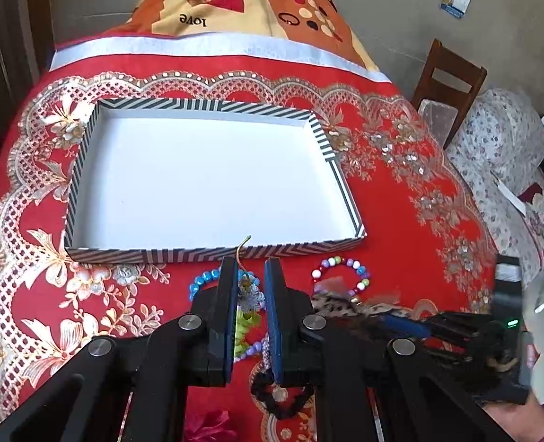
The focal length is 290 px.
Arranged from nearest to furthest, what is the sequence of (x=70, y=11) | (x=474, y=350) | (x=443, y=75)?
(x=474, y=350), (x=70, y=11), (x=443, y=75)

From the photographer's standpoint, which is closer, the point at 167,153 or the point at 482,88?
the point at 167,153

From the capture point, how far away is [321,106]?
500mm

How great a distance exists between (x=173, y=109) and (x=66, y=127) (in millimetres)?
164

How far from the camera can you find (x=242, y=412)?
0.229 metres

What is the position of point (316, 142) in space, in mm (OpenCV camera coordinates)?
(68, -119, 429)

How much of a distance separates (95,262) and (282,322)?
244mm

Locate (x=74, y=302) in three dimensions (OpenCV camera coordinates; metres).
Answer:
(-0.190, 0.084, 0.229)

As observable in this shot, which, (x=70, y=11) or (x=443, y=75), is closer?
(x=70, y=11)

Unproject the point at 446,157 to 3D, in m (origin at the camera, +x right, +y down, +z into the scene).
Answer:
(0.402, -0.136, 0.570)

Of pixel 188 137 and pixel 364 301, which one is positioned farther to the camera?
pixel 188 137

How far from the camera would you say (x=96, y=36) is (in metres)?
0.351

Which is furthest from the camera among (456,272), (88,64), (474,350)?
(456,272)

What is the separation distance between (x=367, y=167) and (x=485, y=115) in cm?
124.5

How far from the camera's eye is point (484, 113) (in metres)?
1.140

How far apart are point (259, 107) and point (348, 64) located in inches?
11.20

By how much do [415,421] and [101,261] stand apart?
28.5 centimetres

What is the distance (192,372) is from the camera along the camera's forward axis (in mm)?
67

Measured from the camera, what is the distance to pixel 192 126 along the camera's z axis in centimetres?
38.7

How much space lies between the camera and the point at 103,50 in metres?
0.352

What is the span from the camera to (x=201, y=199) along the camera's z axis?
332 millimetres

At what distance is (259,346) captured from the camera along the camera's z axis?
25.4 centimetres

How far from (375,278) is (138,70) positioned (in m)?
0.455
